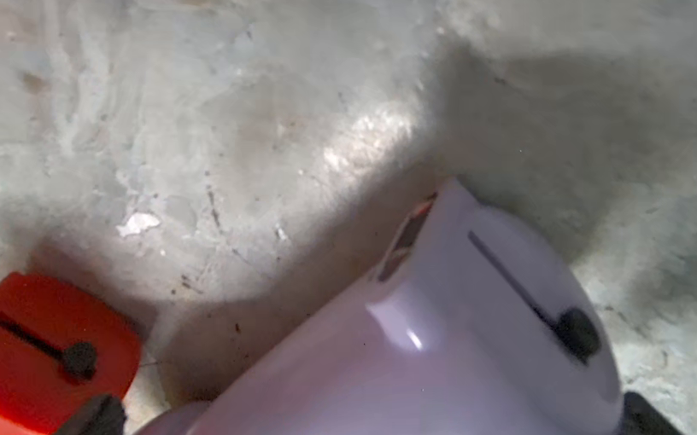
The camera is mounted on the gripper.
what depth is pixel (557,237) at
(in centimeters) Around 9.8 cm.
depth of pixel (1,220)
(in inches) Around 5.1 in.
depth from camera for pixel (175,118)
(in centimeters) Around 10.0 cm.
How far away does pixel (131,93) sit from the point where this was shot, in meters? Around 0.099 m.
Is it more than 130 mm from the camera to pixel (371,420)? No.
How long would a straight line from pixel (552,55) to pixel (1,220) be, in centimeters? Around 11.9 cm.
